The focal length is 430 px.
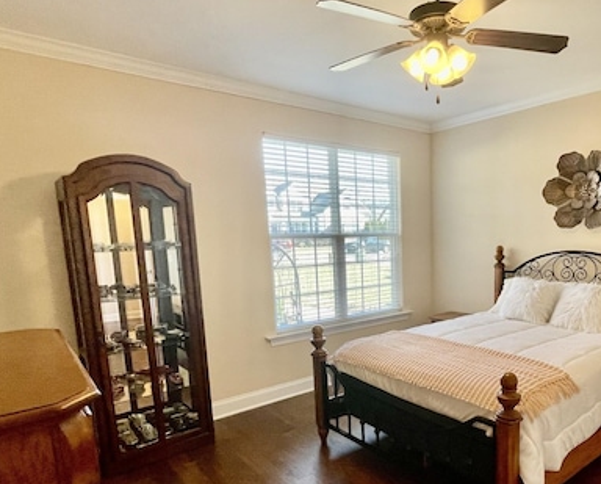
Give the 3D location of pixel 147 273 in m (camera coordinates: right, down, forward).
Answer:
(-0.98, 0.24, 3.03)

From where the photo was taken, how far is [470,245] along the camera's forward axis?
4386 millimetres

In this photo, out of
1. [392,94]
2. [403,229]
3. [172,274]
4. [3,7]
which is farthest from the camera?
[403,229]

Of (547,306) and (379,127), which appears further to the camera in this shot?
(379,127)

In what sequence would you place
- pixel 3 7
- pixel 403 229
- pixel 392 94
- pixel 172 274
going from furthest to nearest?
1. pixel 403 229
2. pixel 392 94
3. pixel 172 274
4. pixel 3 7

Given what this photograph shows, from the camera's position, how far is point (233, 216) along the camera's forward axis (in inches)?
143

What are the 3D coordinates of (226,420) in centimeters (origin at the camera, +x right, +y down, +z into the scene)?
(-58, 145, 340)

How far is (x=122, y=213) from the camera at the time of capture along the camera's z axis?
9.71ft

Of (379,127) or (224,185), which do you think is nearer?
(224,185)

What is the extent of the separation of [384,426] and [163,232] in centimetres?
196

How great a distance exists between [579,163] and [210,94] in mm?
2984

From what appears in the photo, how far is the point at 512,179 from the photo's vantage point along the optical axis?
3.97 m

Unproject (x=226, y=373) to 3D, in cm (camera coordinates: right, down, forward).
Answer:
(-59, 110, 352)

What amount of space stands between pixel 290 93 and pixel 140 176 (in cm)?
153

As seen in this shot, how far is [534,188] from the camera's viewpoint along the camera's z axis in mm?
3780

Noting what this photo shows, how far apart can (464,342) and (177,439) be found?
2.07 m

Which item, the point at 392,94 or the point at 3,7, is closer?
the point at 3,7

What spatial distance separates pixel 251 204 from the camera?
370cm

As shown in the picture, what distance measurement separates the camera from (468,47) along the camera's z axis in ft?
9.36

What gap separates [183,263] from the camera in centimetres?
308

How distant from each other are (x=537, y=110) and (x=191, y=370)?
3639 mm

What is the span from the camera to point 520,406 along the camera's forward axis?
174 centimetres

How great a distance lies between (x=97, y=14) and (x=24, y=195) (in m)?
1.13
